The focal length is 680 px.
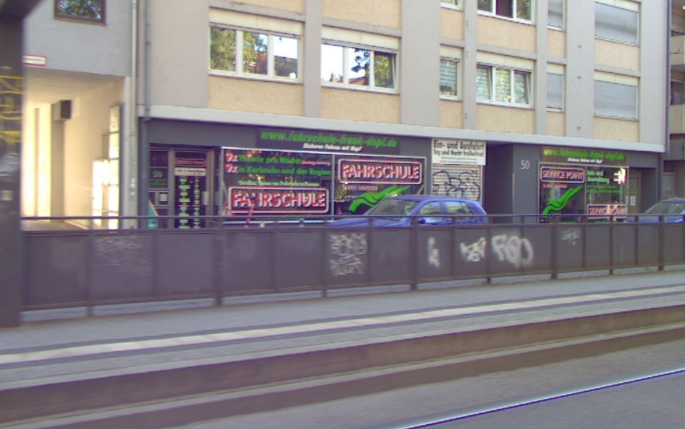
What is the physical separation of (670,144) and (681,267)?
761 inches

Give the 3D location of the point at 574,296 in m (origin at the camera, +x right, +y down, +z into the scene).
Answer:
(2.63, 0.89, 8.15)

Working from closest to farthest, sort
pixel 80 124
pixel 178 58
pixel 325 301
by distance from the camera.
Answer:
pixel 325 301 < pixel 178 58 < pixel 80 124

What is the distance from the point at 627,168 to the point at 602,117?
154 inches

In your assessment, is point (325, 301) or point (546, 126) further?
point (546, 126)

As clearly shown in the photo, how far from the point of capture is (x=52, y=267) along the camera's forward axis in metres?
6.32

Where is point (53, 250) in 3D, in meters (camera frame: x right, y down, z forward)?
(-2.81, 0.34, 6.31)

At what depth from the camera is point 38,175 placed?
835 inches

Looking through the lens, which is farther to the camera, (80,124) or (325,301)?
(80,124)

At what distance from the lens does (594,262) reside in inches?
449

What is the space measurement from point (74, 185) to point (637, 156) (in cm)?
2168

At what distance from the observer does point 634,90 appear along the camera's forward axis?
27858 mm

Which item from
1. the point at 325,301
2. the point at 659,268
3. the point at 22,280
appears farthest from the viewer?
the point at 659,268

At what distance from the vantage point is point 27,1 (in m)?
5.33

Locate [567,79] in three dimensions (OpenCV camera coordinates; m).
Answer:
(8.05, -4.72, 25.33)

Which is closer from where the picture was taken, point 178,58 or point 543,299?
point 543,299

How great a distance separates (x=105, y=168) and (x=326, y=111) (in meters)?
6.33

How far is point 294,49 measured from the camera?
18439 mm

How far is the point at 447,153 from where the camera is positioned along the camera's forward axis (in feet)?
72.6

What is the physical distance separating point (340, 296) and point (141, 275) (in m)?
2.29

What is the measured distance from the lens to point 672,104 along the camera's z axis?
29.3 meters

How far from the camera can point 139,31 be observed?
15490mm

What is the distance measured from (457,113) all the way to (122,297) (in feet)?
55.6
